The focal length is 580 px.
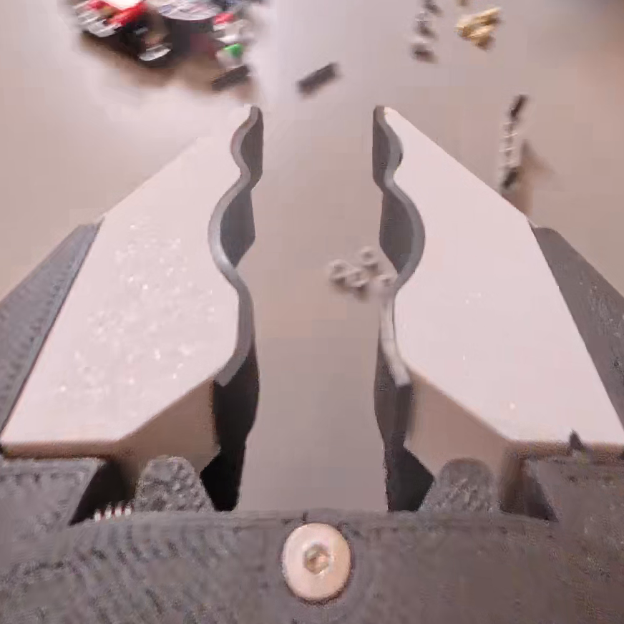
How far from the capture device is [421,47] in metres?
0.27

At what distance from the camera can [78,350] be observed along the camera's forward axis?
7.8 centimetres

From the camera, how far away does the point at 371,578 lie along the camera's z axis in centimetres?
5.7

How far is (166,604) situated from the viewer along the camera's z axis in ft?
0.18

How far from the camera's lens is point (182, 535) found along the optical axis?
0.06 m

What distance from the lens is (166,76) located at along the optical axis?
0.852ft
